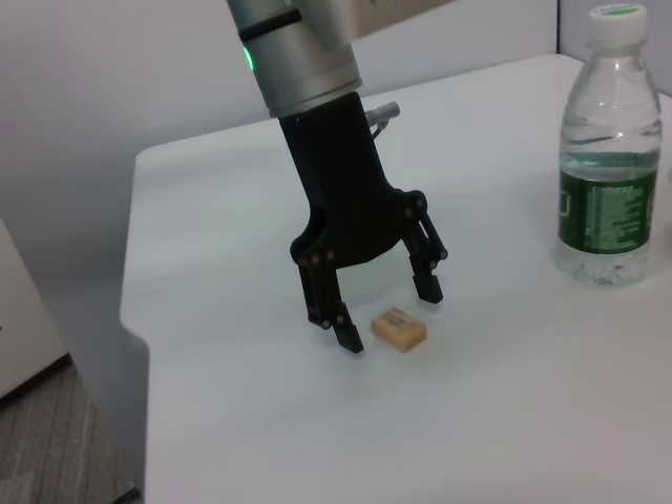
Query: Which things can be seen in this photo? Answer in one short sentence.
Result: There is a robot arm with a black gripper, a small tan block, a clear plastic bottle with a green label, and a white table.
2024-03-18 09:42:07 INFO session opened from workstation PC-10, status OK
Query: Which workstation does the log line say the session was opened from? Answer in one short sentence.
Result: The session was opened from workstation PC-10.
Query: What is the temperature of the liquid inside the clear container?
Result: The photo can't show how warm or cold the liquid is, so I can't tell.
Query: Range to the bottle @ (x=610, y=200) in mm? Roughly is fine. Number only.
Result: 413
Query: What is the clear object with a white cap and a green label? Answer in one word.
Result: Bottle
